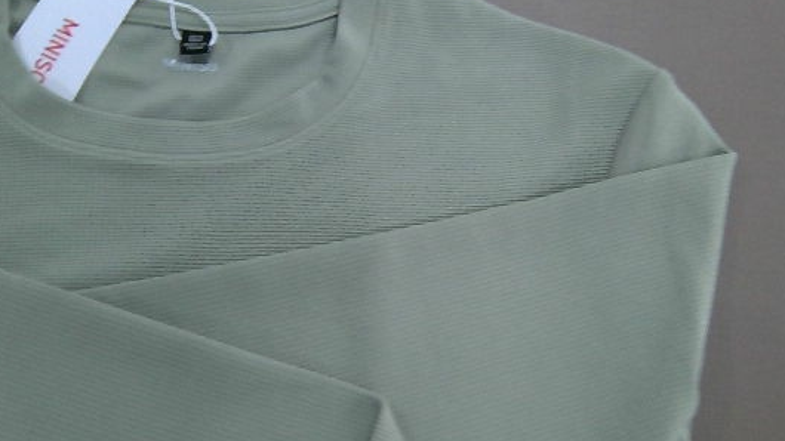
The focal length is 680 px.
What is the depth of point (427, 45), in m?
0.348
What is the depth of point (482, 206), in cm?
33.3
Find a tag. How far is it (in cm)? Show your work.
Location: (77, 15)
Endpoints: (38, 1), (106, 44)
Size in pixels = √((106 − 38)² + (44 − 1)²) = 80 px
True size ≈ 4.0 cm
Depth = focal length × true size ÷ size in pixels = 680 × 4.0 ÷ 80 = 34.0 cm
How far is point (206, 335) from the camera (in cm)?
30.4
